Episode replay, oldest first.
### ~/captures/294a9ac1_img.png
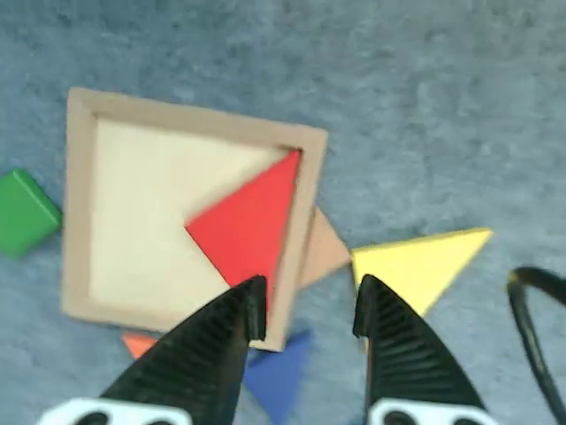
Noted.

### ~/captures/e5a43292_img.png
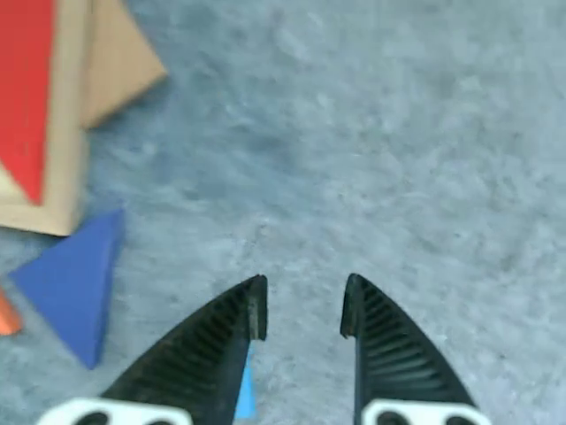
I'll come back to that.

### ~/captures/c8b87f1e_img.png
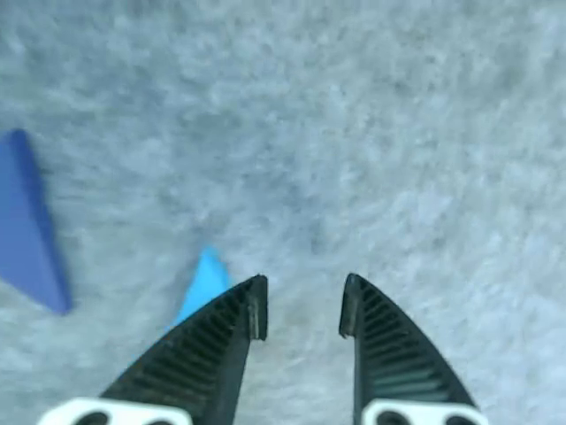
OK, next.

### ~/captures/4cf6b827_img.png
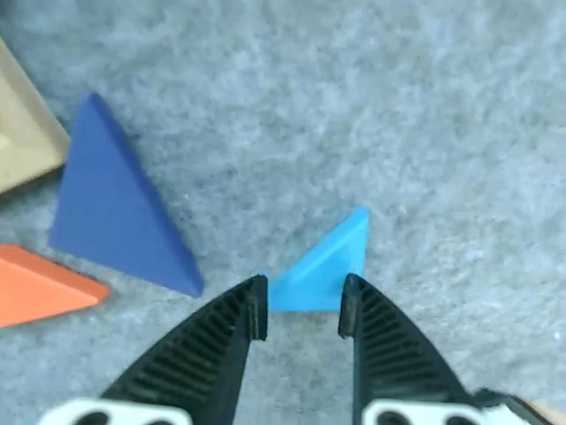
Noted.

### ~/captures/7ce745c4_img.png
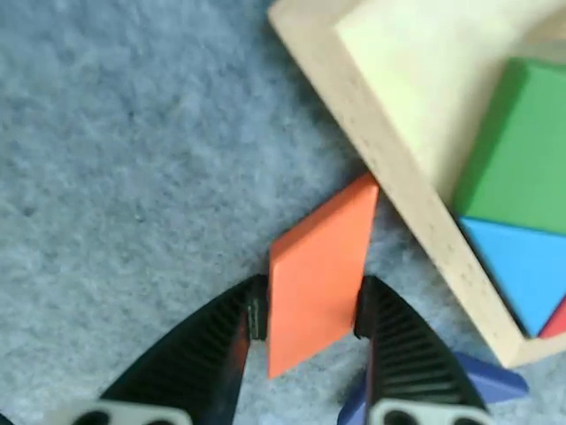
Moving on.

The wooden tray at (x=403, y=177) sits 92 mm from the camera.
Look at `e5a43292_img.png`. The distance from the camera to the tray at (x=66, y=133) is 130 mm.
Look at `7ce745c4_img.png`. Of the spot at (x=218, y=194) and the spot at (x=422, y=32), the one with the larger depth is the spot at (x=218, y=194).
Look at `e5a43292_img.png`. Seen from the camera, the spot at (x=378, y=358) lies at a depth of 89 mm.
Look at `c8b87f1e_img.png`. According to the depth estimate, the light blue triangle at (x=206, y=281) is 133 mm from the camera.
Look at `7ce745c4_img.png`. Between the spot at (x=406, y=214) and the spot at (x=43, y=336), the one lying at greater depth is the spot at (x=43, y=336).
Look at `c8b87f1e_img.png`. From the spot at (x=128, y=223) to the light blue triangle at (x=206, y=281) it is 32 mm.
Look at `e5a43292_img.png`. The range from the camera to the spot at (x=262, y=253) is 149 mm.
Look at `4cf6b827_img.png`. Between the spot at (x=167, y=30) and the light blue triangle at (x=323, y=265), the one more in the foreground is the spot at (x=167, y=30).
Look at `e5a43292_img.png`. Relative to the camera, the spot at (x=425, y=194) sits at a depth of 145 mm.
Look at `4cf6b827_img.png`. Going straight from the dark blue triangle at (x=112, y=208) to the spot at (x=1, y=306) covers 55 mm.
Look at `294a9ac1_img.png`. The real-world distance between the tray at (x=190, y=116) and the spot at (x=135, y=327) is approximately 124 mm.
